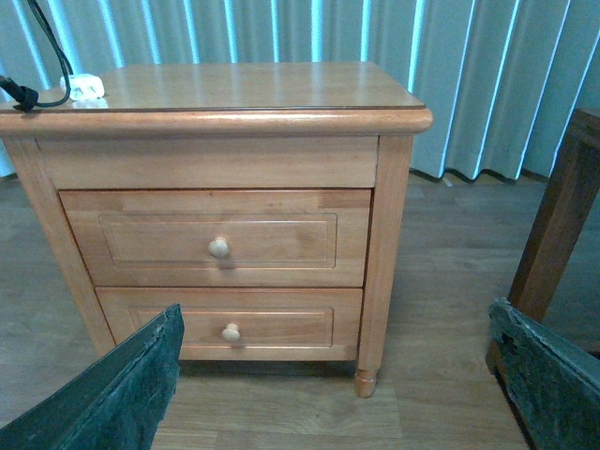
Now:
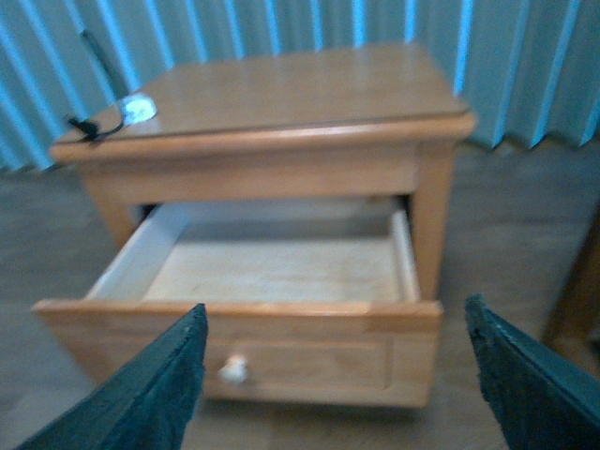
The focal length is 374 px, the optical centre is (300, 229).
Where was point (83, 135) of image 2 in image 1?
[18, 103]
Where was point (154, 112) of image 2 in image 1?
[102, 93]
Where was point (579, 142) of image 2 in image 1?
[514, 177]
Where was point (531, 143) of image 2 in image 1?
[471, 176]
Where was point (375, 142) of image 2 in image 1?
[336, 130]
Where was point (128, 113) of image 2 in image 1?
[74, 89]
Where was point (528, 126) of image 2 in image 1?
[468, 160]
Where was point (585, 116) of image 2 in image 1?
[516, 154]
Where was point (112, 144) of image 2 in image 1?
[52, 116]
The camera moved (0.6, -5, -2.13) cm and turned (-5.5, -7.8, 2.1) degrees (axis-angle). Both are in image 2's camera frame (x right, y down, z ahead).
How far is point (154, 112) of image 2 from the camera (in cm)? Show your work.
In image 1: (102, 93)
Lens distortion: small
With the camera's turn undone = (102, 93) rotated by (5.5, 7.8, -2.1) degrees = (152, 67)
Parallax in y = 67 − 112 = -45 px
Pixels from centre = 67 − 229 = -162 px
Depth = (focal length × move down − pixels from centre × move ahead) ÷ parallax = (374 × (-5) − (-162) × (-2.13)) ÷ (-45) = (-1870 − 345.06) ÷ (-45) = -2215.06 ÷ (-45) = 49.2 cm
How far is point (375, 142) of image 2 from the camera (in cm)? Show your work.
In image 1: (336, 130)
Lens distortion: small
With the camera's turn undone = (336, 130) rotated by (5.5, 7.8, -2.1) degrees = (386, 85)
Parallax in y = 85 − 142 = -57 px
Pixels from centre = 85 − 229 = -144 px
Depth = (focal length × move down − pixels from centre × move ahead) ÷ parallax = (374 × (-5) − (-144) × (-2.13)) ÷ (-57) = (-1870 − 306.72) ÷ (-57) = -2176.72 ÷ (-57) = 38.2 cm
